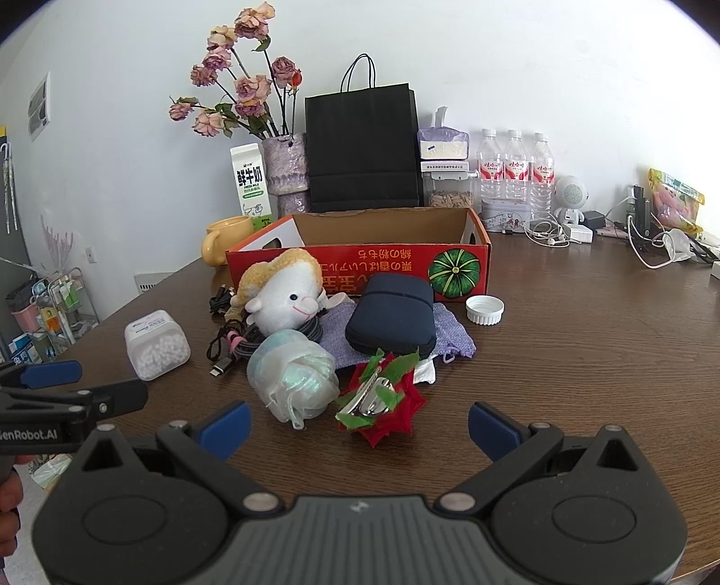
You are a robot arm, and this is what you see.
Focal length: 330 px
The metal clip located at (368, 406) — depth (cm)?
21.0 cm

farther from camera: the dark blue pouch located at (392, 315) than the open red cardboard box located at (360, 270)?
no

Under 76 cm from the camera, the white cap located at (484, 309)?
yes

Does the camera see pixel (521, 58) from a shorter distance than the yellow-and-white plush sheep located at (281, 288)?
no

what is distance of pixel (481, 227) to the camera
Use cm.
40.5 cm

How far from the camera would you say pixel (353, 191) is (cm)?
72.3 cm

